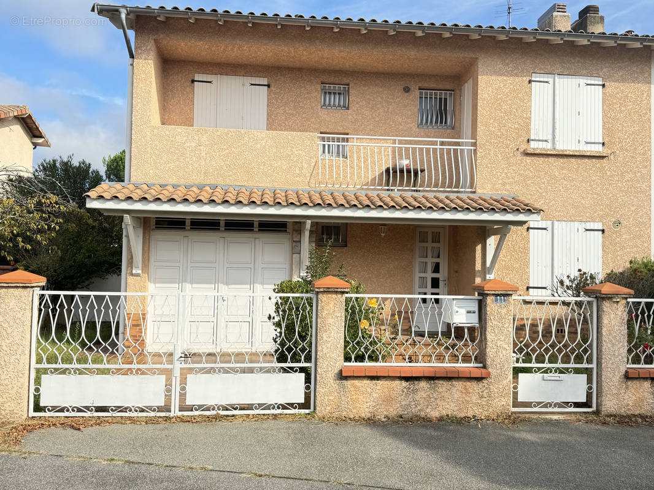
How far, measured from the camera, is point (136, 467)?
4645 mm

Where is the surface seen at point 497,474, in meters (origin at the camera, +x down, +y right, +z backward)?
(2.06, 1.53, -4.70)

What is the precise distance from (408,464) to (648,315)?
5.92 meters

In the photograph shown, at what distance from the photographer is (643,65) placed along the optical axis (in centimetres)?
1074

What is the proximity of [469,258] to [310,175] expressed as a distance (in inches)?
138

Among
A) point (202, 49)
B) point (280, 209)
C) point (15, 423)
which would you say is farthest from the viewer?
point (202, 49)

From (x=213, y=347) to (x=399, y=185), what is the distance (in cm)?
505

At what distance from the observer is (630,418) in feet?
20.8

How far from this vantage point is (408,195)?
9.65 metres

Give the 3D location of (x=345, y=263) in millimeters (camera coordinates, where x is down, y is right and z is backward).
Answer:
(372, 372, -10789)

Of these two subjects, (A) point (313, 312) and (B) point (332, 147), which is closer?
(A) point (313, 312)

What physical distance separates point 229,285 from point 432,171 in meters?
4.74

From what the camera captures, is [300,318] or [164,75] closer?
[300,318]

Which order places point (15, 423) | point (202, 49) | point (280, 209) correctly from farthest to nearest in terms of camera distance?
point (202, 49) → point (280, 209) → point (15, 423)

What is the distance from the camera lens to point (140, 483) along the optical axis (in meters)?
4.32

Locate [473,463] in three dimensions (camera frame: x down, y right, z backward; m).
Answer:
(2.06, 1.38, -4.92)

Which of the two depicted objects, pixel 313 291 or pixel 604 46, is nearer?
pixel 313 291

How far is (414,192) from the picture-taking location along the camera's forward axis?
10188mm

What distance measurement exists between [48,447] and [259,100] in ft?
26.7

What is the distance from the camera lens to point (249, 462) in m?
4.82

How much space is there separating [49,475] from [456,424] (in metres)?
4.18

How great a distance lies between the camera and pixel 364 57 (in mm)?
10641

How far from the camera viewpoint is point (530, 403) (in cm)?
680
